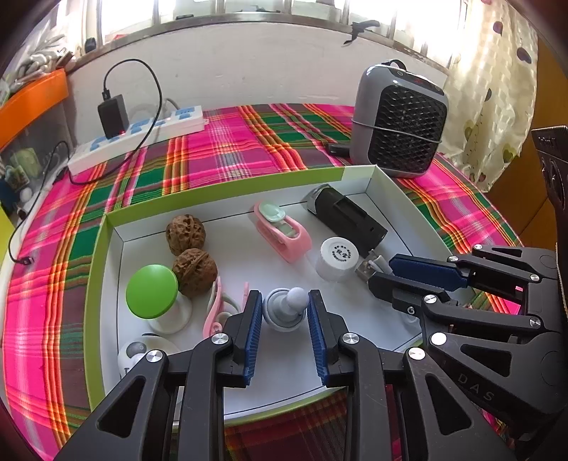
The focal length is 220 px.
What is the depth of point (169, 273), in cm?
10.7
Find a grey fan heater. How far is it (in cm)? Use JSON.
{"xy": [401, 111], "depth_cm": 16.8}
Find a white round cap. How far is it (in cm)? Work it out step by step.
Pixel: (338, 258)
Edge pixels: (331, 281), (343, 238)
Apparent size = √((343 - 331)² + (281 - 238)²) = 45 px
Real size ≈ 3.0 cm
Depth = focal length · real size / apparent size = 220 · 3.0 / 45 = 14.7 cm
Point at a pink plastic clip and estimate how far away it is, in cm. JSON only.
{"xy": [290, 248], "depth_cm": 14.0}
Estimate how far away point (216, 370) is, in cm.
6.5
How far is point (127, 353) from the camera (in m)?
0.083
